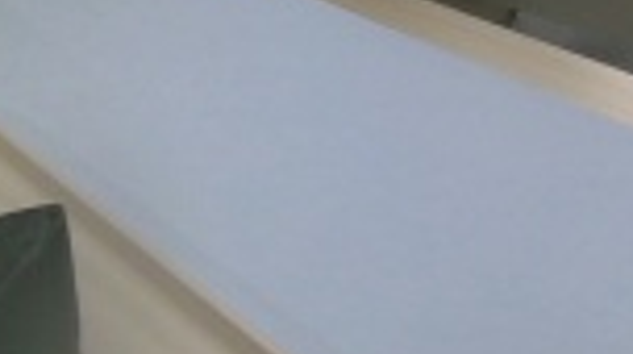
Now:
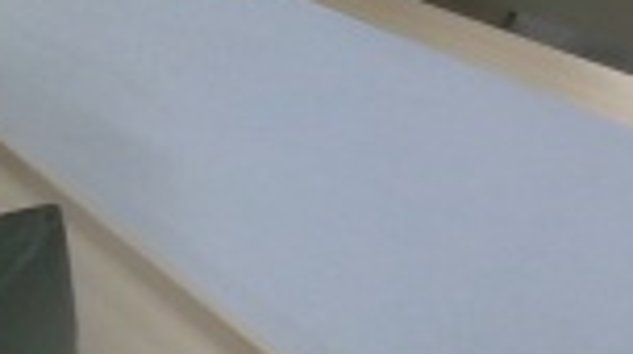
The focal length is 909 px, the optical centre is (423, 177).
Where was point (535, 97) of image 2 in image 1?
[537, 96]
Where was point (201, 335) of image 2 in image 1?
[203, 331]
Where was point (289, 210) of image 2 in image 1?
[291, 206]
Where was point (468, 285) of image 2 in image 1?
[469, 283]
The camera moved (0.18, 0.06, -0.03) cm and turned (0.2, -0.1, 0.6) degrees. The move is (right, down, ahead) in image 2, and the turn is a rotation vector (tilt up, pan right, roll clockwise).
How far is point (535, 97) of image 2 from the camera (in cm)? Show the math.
Match in image 1: (537, 96)
Lens distortion: small
With the camera's turn undone = (537, 96) rotated by (-0.2, 0.1, -0.6) degrees = (538, 98)
Disparity in x = 538 - 535 = 3 px, too small to triangulate
Depth by eye ≈ 47.8 cm
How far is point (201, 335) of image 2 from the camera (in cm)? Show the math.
Match in image 1: (203, 331)
Lens distortion: small
With the camera's turn undone = (203, 331) rotated by (-0.2, 0.1, -0.6) degrees = (206, 336)
Disparity in x = 206 - 201 = 5 px, too small to triangulate
Depth by eye ≈ 29.5 cm
